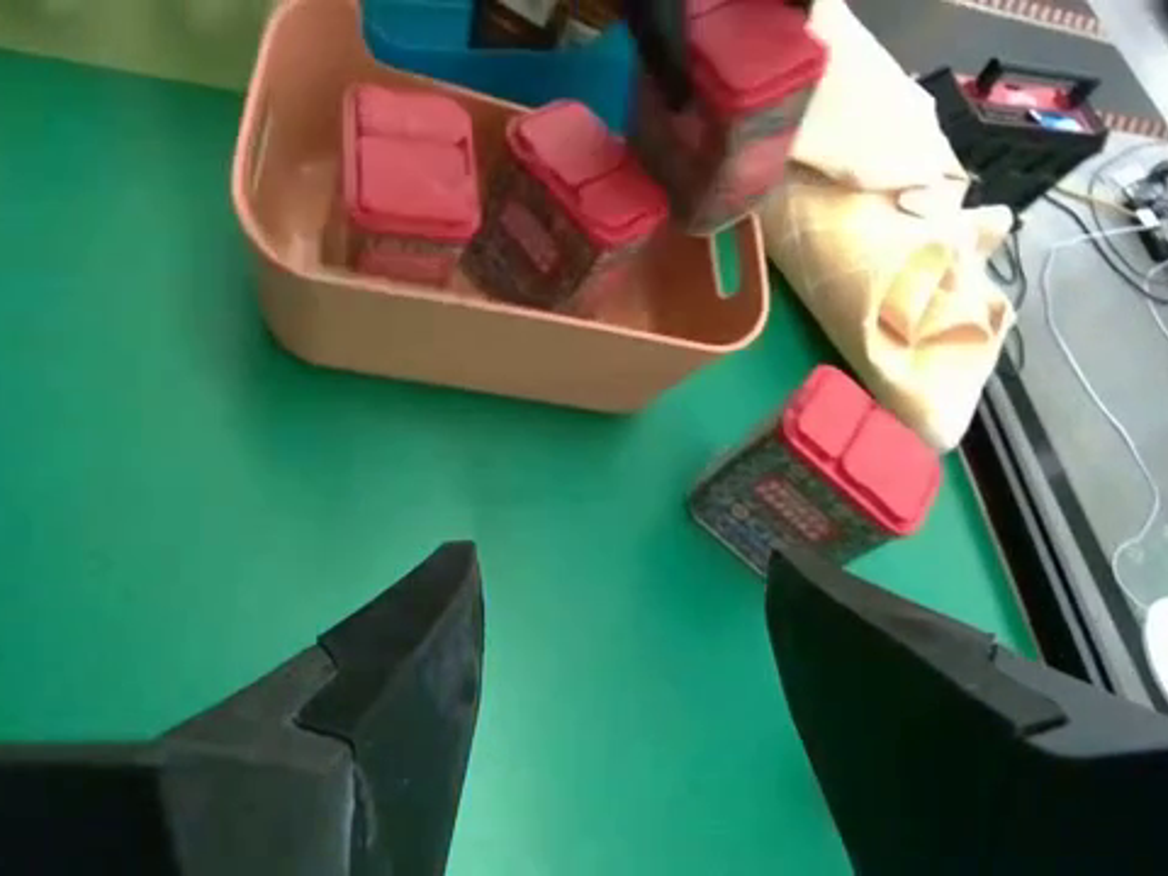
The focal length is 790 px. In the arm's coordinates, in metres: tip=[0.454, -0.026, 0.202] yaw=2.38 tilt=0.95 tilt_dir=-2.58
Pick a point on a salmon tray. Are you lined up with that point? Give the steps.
Salmon tray: at (319, 307)
Spot straight below the gripper: (405, 780)
Error right in the image ≈ -0.056 m
Error up in the image ≈ 0.141 m
Image right, in the arm's axes = (cos(yaw), sin(yaw)) = (cos(2.38), sin(2.38)) = (-0.724, 0.690)
Image up, in the arm's axes = (-sin(yaw), cos(yaw)) = (-0.690, -0.724)
Move = error right × image right + error up × image up = -0.056 × (-0.724, 0.690) + 0.141 × (-0.690, -0.724) = (-0.057, -0.141) m
New position = tip + move = (0.454, -0.026) + (-0.057, -0.141) = (0.397, -0.167) m
Length of the move = √((-0.057)² + (-0.141)²) = 0.152 m
Lined up (within 0.02 m)? 0.152 ≥ 0.02, so no
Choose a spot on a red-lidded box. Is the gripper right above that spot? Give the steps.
Red-lidded box: at (821, 483)
Spot straight below the gripper: (405, 780)
Error right in the image ≈ 0.135 m
Error up in the image ≈ 0.102 m
Image right, in the arm's axes = (cos(yaw), sin(yaw)) = (cos(2.38), sin(2.38)) = (-0.724, 0.690)
Image up, in the arm's axes = (-sin(yaw), cos(yaw)) = (-0.690, -0.724)
Move = error right × image right + error up × image up = 0.135 × (-0.724, 0.690) + 0.102 × (-0.690, -0.724) = (-0.168, 0.019) m
New position = tip + move = (0.454, -0.026) + (-0.168, 0.019) = (0.286, -0.007) m
Length of the move = √((-0.168)² + 0.019²) = 0.169 m
Lined up (within 0.02 m)? 0.169 ≥ 0.02, so no
